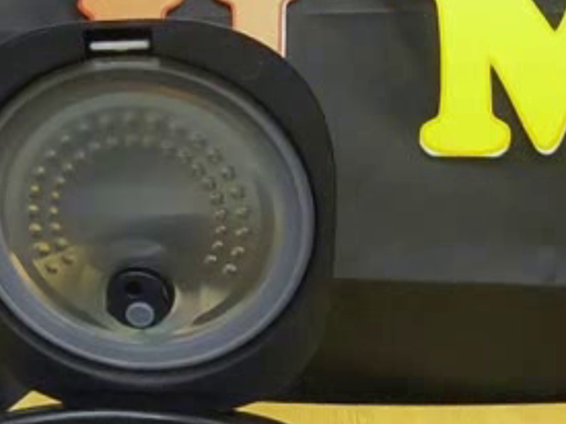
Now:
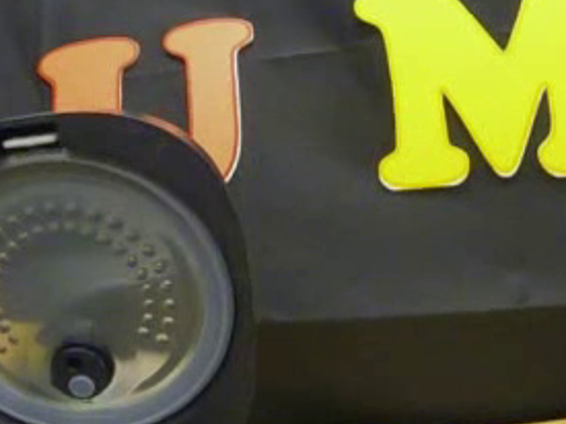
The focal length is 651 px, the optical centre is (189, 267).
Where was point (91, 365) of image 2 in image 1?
[152, 292]
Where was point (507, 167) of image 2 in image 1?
[547, 145]
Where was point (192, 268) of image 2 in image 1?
[272, 195]
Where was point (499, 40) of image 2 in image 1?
[551, 19]
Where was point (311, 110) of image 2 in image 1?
[357, 68]
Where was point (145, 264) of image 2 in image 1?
[222, 187]
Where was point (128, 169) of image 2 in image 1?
[221, 84]
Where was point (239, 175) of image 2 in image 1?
hidden
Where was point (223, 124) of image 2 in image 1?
hidden
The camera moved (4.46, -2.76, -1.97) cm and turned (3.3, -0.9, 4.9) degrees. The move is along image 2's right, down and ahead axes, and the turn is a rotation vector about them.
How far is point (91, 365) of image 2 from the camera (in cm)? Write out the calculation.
Same point in image 1: (152, 292)
Lens distortion: too large to triangulate
Estimated depth ≈ 37.5 cm
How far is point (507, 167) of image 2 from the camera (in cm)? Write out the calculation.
Same point in image 1: (547, 145)
Lens distortion: too large to triangulate
Estimated depth ≈ 70.1 cm
